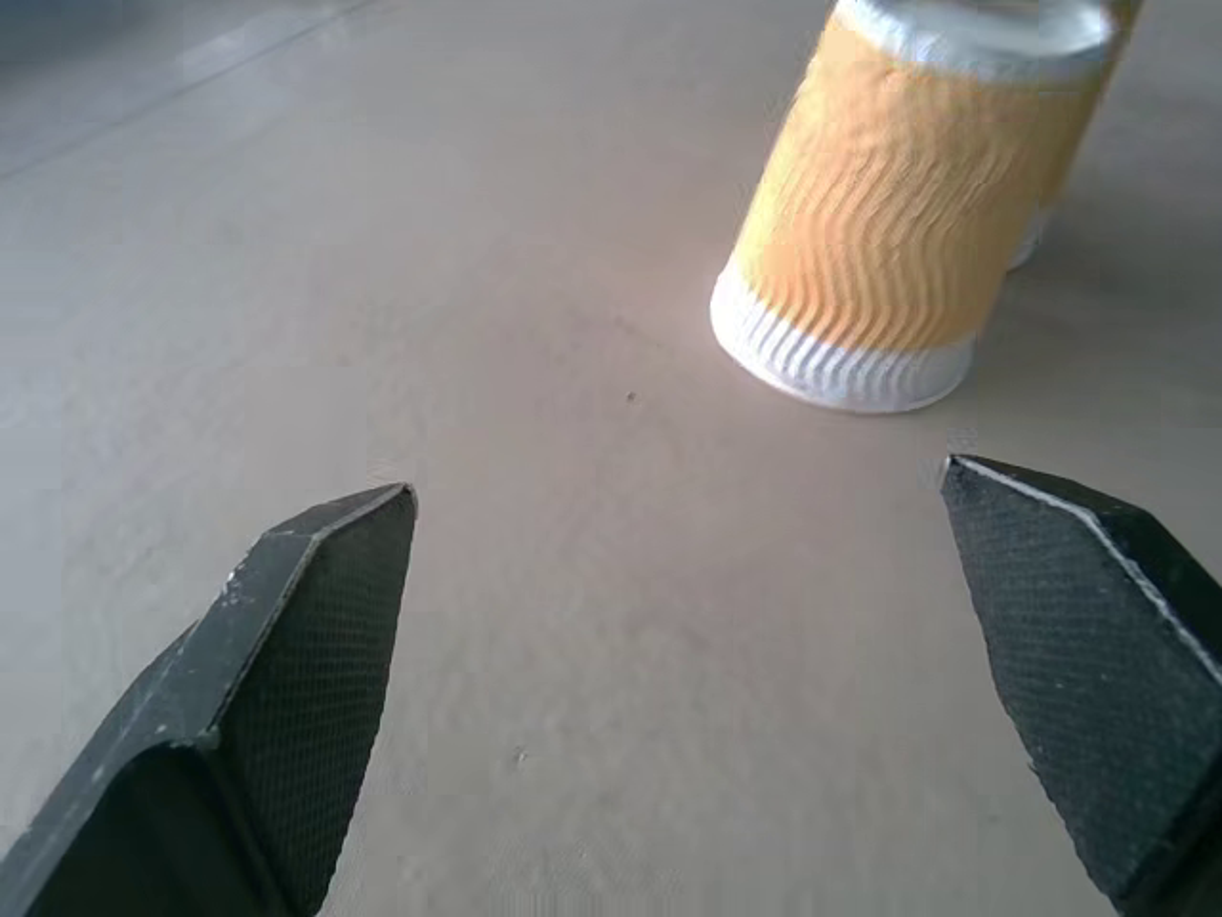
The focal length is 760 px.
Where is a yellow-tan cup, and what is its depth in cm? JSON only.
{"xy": [927, 128], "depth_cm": 14.8}
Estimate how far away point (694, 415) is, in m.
0.187
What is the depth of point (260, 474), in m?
0.165
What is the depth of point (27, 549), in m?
0.152
